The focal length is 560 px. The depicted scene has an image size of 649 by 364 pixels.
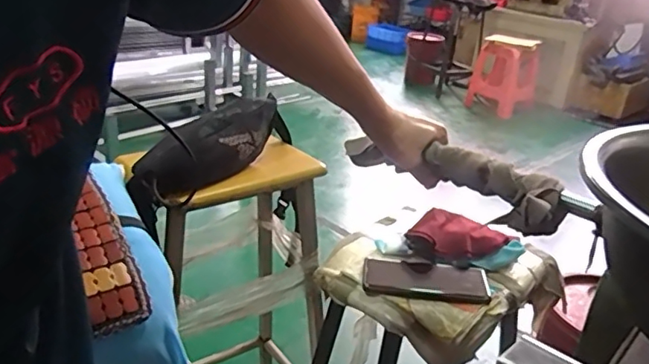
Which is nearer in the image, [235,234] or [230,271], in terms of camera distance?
[235,234]

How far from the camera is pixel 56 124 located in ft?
0.831

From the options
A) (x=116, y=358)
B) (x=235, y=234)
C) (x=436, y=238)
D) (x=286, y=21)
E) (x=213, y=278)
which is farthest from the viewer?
(x=213, y=278)

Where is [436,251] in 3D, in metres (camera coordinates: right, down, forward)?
(0.157, 0.098, 0.781)

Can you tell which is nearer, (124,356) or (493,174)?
(493,174)

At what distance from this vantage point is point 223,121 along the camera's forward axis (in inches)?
35.33

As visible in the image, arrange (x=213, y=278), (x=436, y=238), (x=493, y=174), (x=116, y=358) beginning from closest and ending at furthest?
1. (x=493, y=174)
2. (x=116, y=358)
3. (x=436, y=238)
4. (x=213, y=278)

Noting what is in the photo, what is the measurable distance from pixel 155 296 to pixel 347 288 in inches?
9.75

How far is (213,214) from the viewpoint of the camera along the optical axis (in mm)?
1126

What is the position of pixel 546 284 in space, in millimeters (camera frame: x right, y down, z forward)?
(326, 150, 818)

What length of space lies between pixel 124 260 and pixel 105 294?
46 mm

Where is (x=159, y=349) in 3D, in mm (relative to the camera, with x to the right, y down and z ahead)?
(-181, 185, 613)

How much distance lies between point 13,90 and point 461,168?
42.1 cm

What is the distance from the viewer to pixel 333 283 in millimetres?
749

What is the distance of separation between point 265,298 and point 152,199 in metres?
0.303

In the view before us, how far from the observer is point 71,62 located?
241 millimetres

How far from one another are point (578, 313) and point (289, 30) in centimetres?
112.5

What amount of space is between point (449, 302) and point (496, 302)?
63 millimetres

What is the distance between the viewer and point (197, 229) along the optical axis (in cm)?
111.9

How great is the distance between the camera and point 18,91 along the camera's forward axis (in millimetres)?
223

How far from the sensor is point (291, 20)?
18.03 inches

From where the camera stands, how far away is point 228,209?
1139mm

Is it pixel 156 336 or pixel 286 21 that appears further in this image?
pixel 156 336
